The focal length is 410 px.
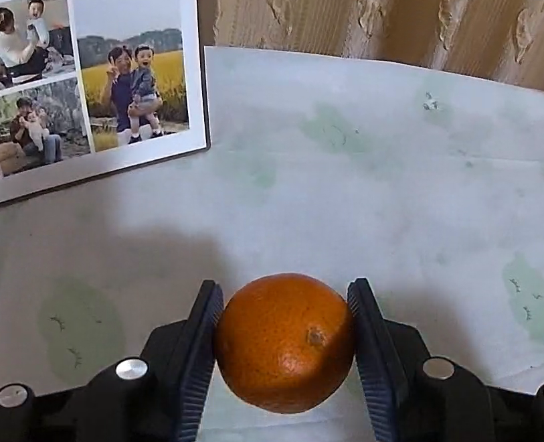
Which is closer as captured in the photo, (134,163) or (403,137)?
(134,163)

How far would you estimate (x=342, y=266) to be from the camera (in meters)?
0.24

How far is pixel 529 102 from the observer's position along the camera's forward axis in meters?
0.40

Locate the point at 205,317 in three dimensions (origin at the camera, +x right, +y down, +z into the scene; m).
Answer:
(-0.017, 0.025, 0.105)

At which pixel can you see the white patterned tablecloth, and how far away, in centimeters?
(423,179), 29.7 centimeters

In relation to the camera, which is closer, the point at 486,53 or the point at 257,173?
the point at 257,173

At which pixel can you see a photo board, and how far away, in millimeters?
(2, 99), 198 millimeters

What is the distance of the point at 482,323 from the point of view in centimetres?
22.2

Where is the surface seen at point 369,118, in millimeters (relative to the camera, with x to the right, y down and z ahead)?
(83, -87, 337)

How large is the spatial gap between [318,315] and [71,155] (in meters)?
0.20

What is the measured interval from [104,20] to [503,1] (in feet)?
2.02

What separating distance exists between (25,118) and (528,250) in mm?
355

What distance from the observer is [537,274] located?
0.25m

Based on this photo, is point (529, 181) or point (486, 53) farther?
point (486, 53)

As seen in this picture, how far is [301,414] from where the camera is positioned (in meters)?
0.18

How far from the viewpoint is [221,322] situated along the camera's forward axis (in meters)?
0.11

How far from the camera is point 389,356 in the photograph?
86mm

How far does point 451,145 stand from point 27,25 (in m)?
0.34

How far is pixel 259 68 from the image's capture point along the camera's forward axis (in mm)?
335
